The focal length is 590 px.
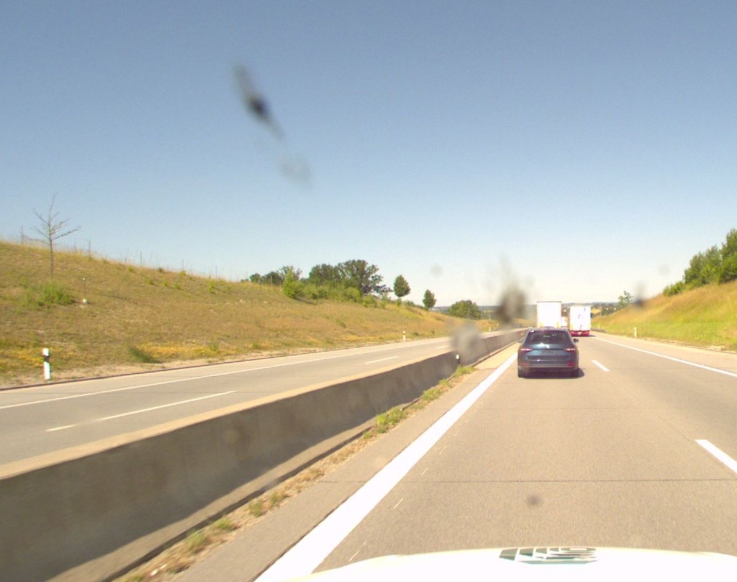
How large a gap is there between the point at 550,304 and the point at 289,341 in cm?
2640

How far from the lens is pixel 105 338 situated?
105ft

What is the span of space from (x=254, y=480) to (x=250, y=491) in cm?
19

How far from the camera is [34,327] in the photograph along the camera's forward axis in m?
30.1

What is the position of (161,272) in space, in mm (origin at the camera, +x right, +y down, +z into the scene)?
(-15500, -1311, 54417)

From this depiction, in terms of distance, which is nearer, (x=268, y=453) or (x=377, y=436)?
(x=268, y=453)

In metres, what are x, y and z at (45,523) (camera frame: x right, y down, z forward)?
(-1.75, 1.33, 3.99)

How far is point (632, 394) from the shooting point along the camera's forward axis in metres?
11.5

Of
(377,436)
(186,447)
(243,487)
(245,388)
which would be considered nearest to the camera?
(186,447)

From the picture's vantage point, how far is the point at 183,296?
158 ft

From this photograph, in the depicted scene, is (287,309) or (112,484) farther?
(287,309)

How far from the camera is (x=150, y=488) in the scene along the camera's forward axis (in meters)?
4.80

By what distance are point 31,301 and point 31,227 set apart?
556 centimetres

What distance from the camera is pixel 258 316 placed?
51.5 m

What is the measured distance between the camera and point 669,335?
48920 millimetres

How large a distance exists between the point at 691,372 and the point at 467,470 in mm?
13337

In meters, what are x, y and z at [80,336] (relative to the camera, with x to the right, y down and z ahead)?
(-12.04, 2.11, 30.94)

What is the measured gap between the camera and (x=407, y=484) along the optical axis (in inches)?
231

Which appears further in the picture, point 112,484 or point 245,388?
point 245,388

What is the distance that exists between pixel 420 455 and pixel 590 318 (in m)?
68.0

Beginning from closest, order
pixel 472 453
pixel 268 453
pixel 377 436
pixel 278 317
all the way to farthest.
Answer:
pixel 268 453 < pixel 472 453 < pixel 377 436 < pixel 278 317

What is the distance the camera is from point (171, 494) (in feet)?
16.4

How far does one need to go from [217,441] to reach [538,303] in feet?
186
